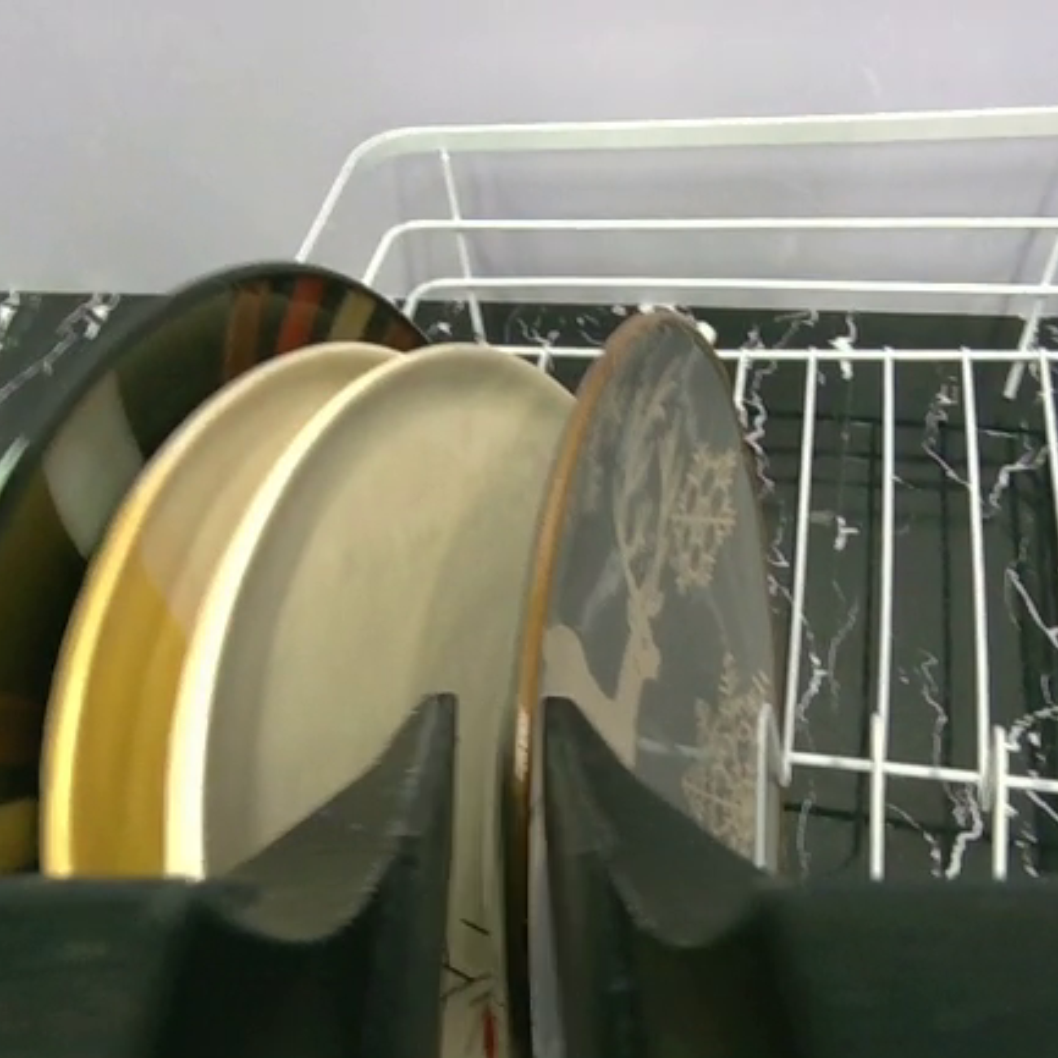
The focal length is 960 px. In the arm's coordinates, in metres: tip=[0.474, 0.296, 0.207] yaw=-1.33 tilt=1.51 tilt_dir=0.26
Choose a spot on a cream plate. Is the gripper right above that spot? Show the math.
Cream plate: at (125, 646)
Going straight down, the gripper lands at: (617, 1015)
Gap right in the picture: about -0.060 m
Gap up in the picture: about 0.014 m
Picture right, in the arm's axes = (cos(yaw), sin(yaw)) = (cos(-1.33), sin(-1.33)) = (0.238, -0.971)
Picture up, in the arm's axes = (-sin(yaw), cos(yaw)) = (0.971, 0.238)
Move = gap right * picture right + gap up * picture up = -0.060 * (0.238, -0.971) + 0.014 * (0.971, 0.238) = (-0.001, 0.062) m
Target = tip + move = (0.474, 0.296) + (-0.001, 0.062) = (0.473, 0.358) m
Length of the move = sqrt((-0.001)^2 + 0.062^2) = 0.062 m
Lined up (within 0.02 m)? 0.062 >= 0.02, so no
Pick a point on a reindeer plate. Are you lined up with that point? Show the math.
Reindeer plate: at (648, 609)
Going straight down, the gripper lands at: (617, 1015)
Gap right in the picture: about 0.025 m
Gap up in the picture: about 0.061 m
Picture right, in the arm's axes = (cos(yaw), sin(yaw)) = (cos(-1.33), sin(-1.33)) = (0.238, -0.971)
Picture up, in the arm's axes = (-sin(yaw), cos(yaw)) = (0.971, 0.238)
Move = gap right * picture right + gap up * picture up = 0.025 * (0.238, -0.971) + 0.061 * (0.971, 0.238) = (0.065, -0.010) m
Target = tip + move = (0.474, 0.296) + (0.065, -0.010) = (0.539, 0.286) m
Length of the move = sqrt(0.065^2 + (-0.010)^2) = 0.066 m
Lined up (within 0.02 m)? 0.066 >= 0.02, so no
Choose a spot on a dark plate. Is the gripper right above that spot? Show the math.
Dark plate: at (235, 318)
Going straight down, the gripper lands at: (617, 1015)
Gap right in the picture: about -0.050 m
Gap up in the picture: about 0.086 m
Picture right, in the arm's axes = (cos(yaw), sin(yaw)) = (cos(-1.33), sin(-1.33)) = (0.238, -0.971)
Picture up, in the arm's axes = (-sin(yaw), cos(yaw)) = (0.971, 0.238)
Move = gap right * picture right + gap up * picture up = -0.050 * (0.238, -0.971) + 0.086 * (0.971, 0.238) = (0.072, 0.069) m
Target = tip + move = (0.474, 0.296) + (0.072, 0.069) = (0.546, 0.365) m
Length of the move = sqrt(0.072^2 + 0.069^2) = 0.100 m
Lined up (within 0.02 m)? 0.100 >= 0.02, so no
